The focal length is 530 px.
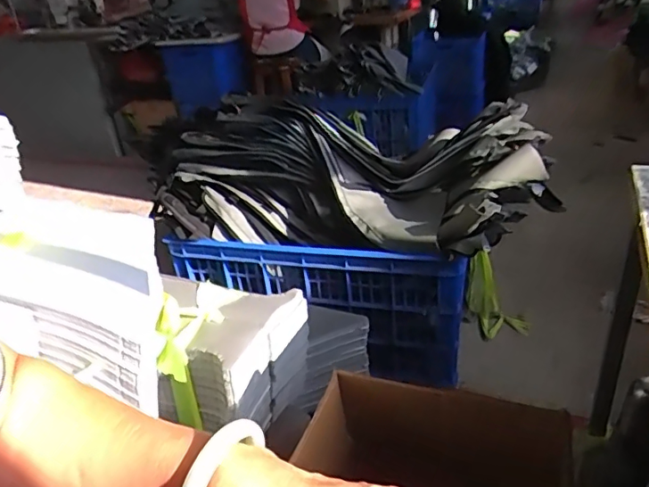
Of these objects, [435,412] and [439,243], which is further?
[439,243]

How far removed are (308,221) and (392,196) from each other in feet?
0.809

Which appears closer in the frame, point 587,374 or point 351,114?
point 587,374

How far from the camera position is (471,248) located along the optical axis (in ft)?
4.110

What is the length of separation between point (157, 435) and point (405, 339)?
116.2 centimetres

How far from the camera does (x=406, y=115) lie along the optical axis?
2.278 m

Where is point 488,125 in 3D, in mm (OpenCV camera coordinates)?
(438, -316, 1420)

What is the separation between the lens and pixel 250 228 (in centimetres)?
147.2

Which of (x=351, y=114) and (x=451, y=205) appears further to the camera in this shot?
(x=351, y=114)

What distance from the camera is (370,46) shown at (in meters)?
2.247

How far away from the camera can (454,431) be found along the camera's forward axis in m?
0.805

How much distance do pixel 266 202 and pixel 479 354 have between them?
802 mm

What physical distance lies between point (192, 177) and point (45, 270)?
0.777 metres

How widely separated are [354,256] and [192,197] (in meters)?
0.500

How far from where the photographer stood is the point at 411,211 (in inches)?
56.25

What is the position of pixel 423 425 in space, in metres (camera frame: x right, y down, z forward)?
(0.153, 0.281, 0.818)

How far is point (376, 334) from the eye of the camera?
4.751 feet

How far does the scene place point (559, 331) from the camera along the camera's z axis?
1.788 metres

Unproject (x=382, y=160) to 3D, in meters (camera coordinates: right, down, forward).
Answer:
(0.172, -0.250, 1.588)

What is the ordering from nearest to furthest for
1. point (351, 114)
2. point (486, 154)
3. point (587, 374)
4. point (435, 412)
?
point (435, 412), point (486, 154), point (587, 374), point (351, 114)

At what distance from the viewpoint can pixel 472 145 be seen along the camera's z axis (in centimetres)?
138.2

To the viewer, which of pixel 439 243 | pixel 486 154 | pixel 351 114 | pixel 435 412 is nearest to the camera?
pixel 435 412

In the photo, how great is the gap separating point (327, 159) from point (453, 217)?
442 mm
